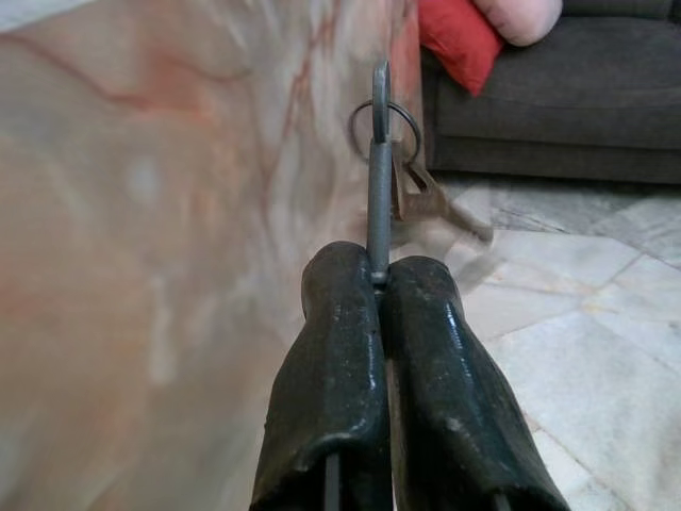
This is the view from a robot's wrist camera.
### Is it the case that the surface at <52, 216> is closer to the camera than the surface at <376, 87>? Write 1 for yes and 0 for no.
1

### From the camera's point of view, is the surface at <376, 330> or the surface at <100, 282> farther away?
Looks like the surface at <100, 282>.

### Say which is more distant from the camera: the surface at <364, 47> or the surface at <530, 326>.
The surface at <530, 326> is more distant.

